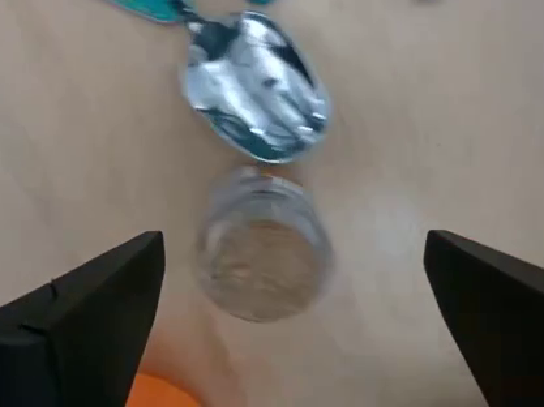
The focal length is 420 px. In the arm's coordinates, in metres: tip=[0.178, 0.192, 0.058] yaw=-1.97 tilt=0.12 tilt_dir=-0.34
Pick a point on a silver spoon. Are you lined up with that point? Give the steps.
Silver spoon: pixel (257, 102)
Going straight down, the gripper lands at: (292, 239)
Error right in the image ≈ -0.009 m
Error up in the image ≈ 0.035 m
Image right, in the arm's axes = (cos(yaw), sin(yaw)) = (cos(-1.97), sin(-1.97)) = (-0.389, -0.921)
Image up, in the arm's axes = (-sin(yaw), cos(yaw)) = (0.921, -0.389)
Move = error right × image right + error up × image up = -0.009 × (-0.389, -0.921) + 0.035 × (0.921, -0.389) = (0.036, -0.005) m
Goal = tip + move = (0.178, 0.192) + (0.036, -0.005) = (0.214, 0.187) m
Distance to move = √(0.036² + (-0.005)²) = 0.036 m
Lined up (within 0.02 m)? 0.036 ≥ 0.02, so no
